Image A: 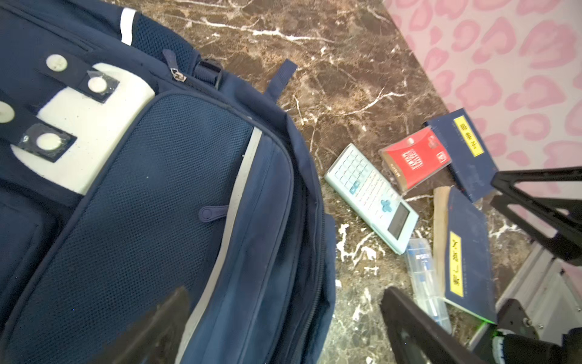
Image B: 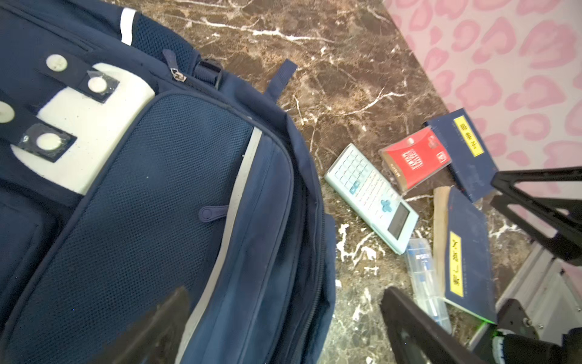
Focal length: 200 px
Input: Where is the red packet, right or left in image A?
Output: right
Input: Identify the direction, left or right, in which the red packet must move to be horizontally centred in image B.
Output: left
